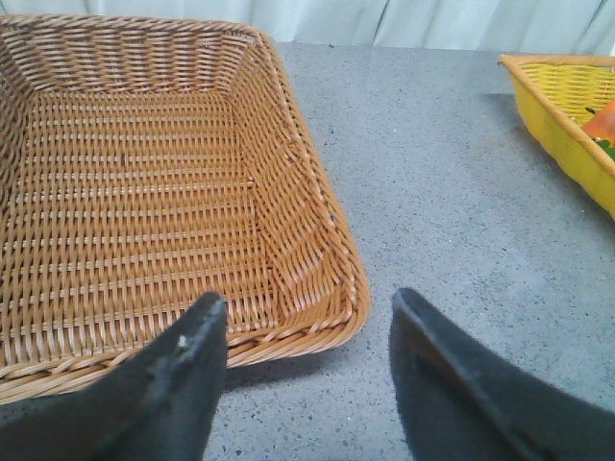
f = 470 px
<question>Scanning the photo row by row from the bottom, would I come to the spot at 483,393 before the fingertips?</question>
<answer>yes</answer>
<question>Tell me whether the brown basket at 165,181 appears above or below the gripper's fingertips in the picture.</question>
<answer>above</answer>
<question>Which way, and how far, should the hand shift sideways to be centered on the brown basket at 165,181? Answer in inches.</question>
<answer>left 4 in</answer>
